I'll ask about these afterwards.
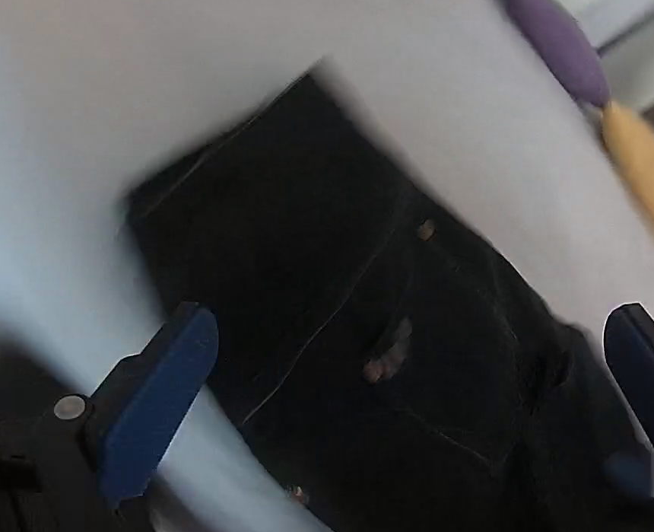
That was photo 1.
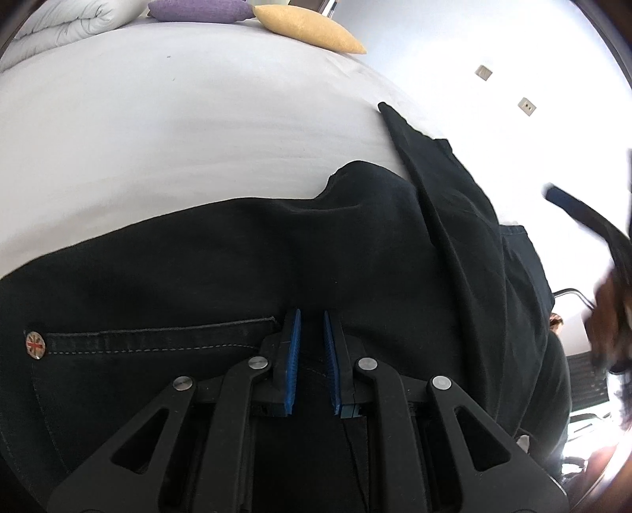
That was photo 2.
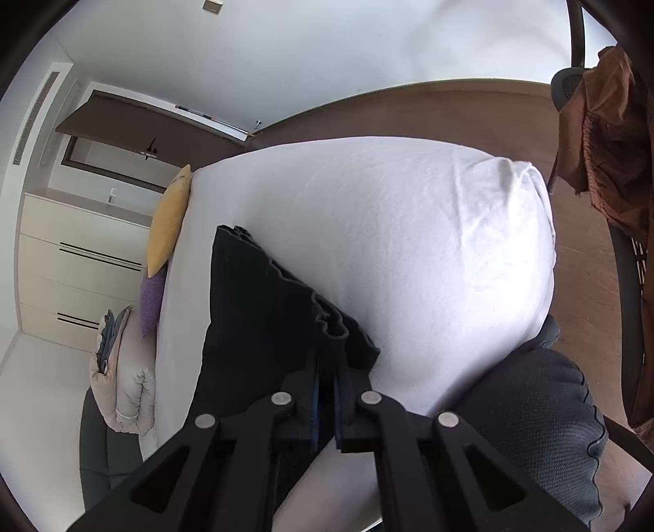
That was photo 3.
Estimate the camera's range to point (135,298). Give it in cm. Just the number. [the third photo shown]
214

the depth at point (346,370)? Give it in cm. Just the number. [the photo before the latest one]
8

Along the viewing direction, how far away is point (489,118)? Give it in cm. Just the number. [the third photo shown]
51

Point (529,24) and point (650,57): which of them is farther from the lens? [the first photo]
point (650,57)

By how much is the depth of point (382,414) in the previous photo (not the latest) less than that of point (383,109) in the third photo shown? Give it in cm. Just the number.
79

